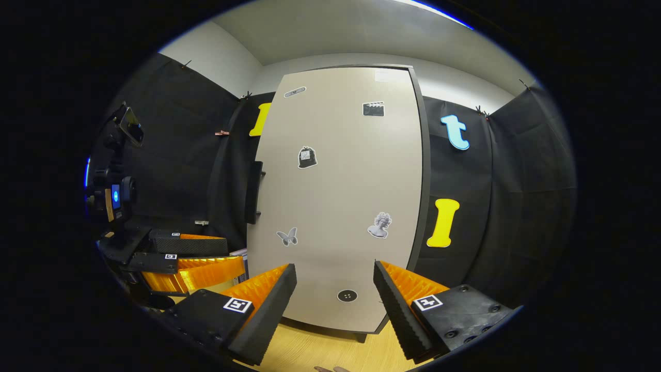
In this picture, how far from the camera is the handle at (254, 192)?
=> Approx. 329 mm
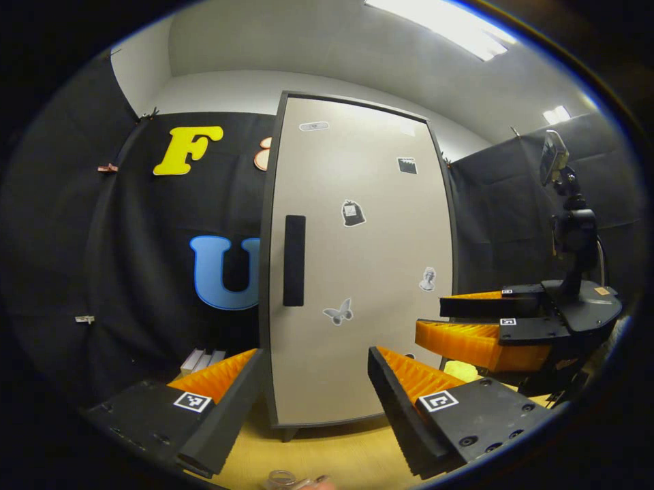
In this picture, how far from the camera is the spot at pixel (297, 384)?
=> Approx. 305 mm
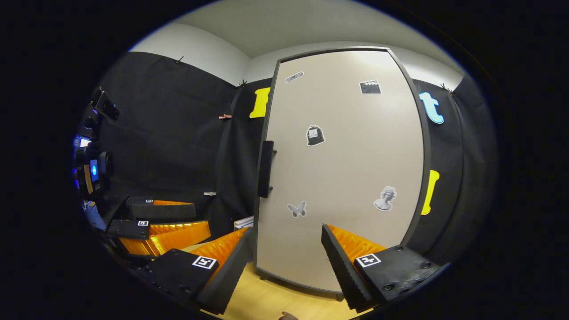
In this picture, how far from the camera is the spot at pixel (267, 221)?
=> Approx. 342 mm
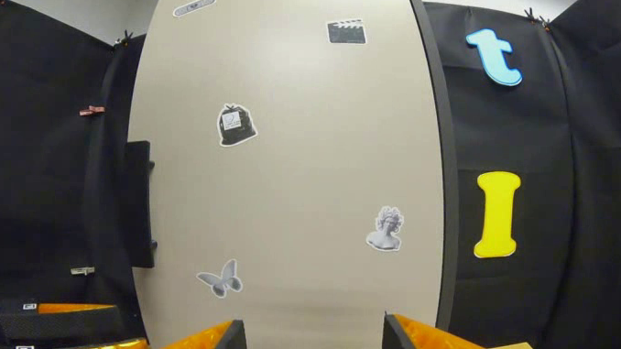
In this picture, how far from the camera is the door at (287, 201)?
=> Approx. 318 mm
